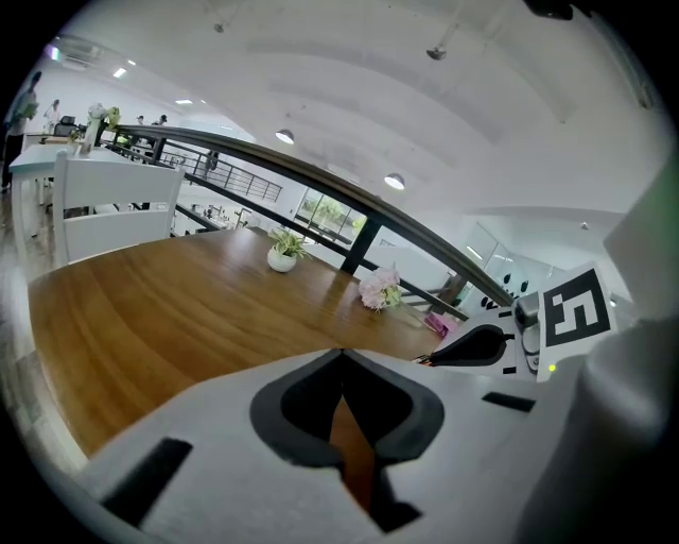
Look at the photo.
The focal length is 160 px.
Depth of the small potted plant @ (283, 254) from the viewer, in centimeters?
31.5 cm
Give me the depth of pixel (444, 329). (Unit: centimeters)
45.5 cm
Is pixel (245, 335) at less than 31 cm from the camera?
yes
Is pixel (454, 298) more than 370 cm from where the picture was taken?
no
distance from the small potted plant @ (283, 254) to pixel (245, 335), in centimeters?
18.7 cm
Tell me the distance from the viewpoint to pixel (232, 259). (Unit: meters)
0.280 m
